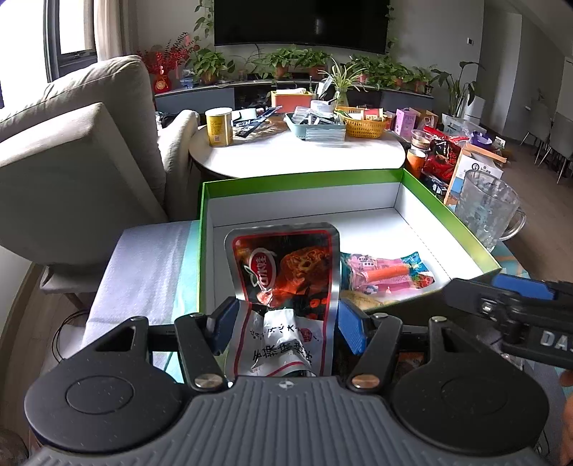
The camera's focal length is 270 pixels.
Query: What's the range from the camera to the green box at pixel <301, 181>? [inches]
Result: roughly 13.1 inches
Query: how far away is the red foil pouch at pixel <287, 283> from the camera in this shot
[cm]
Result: roughly 16.0 centimeters
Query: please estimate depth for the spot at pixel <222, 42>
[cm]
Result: roughly 180.3 centimeters
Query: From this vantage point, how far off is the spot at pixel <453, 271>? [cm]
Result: roughly 27.3 centimeters
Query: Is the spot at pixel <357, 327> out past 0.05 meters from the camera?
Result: yep
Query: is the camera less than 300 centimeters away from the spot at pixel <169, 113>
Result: yep
